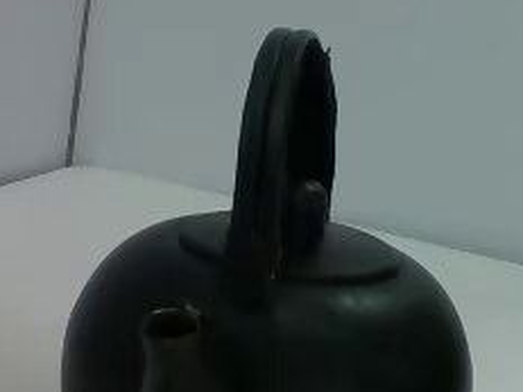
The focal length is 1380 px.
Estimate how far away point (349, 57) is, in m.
0.838
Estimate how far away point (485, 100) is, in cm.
81.9
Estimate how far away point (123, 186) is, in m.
0.860
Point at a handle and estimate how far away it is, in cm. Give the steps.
Pixel: (286, 134)
Edge pixels: (270, 287), (302, 33)
Span in pixels = √((302 - 270)² + (287 - 33)²) = 256 px
Physical span ≈ 8.1 cm
Depth = focal length · physical span / span in pixels = 1380 · 8.1 / 256 = 43.7 cm
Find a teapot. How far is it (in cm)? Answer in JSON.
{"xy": [266, 363], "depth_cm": 40.0}
